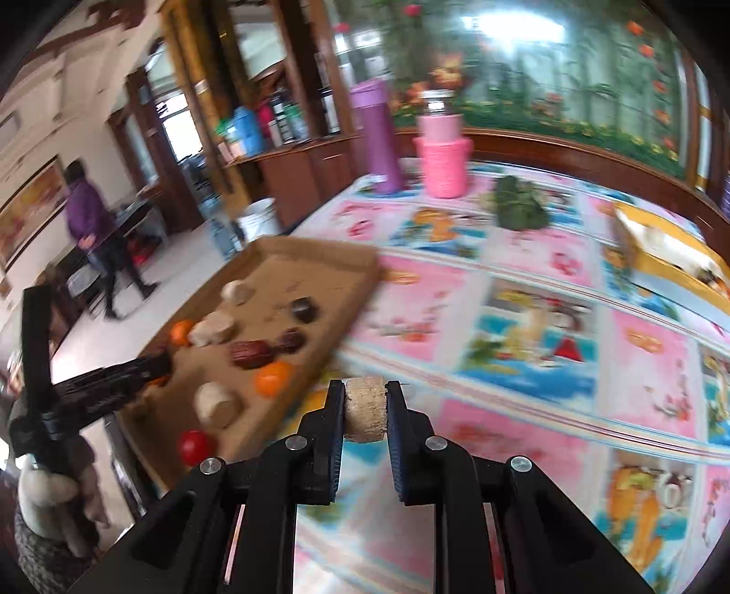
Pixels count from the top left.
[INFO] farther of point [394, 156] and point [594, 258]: point [394, 156]
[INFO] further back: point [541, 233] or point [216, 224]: point [216, 224]
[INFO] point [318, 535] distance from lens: 14.1 cm
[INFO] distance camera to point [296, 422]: 20.9 cm
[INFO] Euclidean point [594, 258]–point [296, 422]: 39.1 cm
